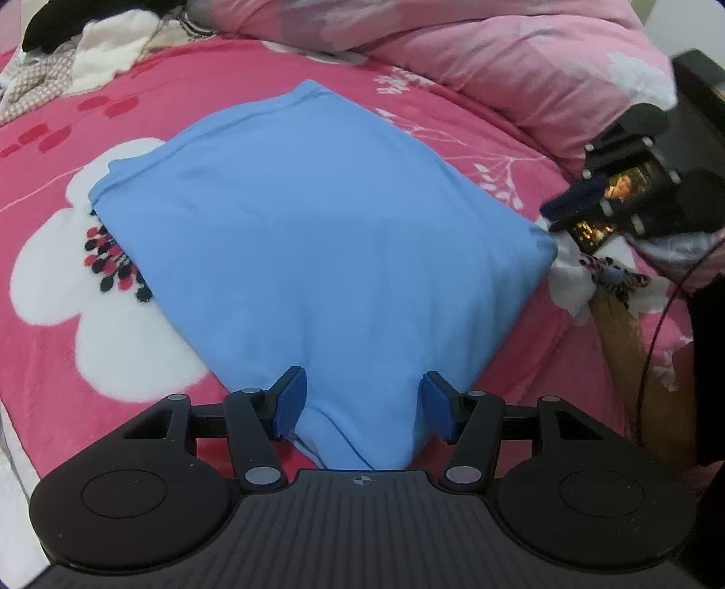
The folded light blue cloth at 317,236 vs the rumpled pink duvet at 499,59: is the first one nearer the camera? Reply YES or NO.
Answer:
YES
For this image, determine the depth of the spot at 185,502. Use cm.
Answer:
4.9cm
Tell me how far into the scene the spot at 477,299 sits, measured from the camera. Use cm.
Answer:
18.8cm
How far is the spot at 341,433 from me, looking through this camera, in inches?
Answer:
5.7in
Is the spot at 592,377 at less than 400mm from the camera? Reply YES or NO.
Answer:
YES
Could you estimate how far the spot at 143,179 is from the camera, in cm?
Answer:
20.0cm
